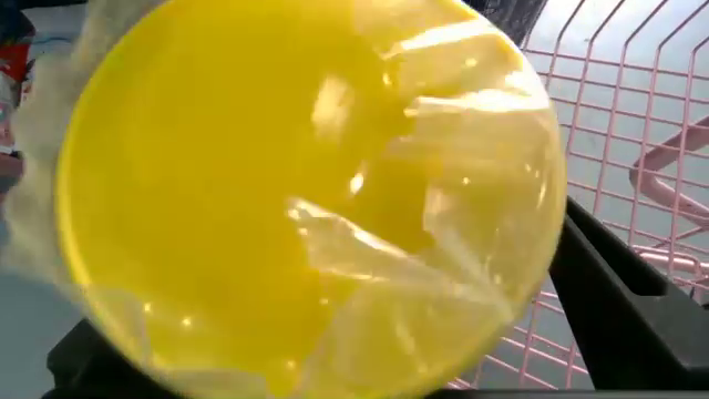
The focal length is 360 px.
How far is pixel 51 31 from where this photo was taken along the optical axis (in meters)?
0.538
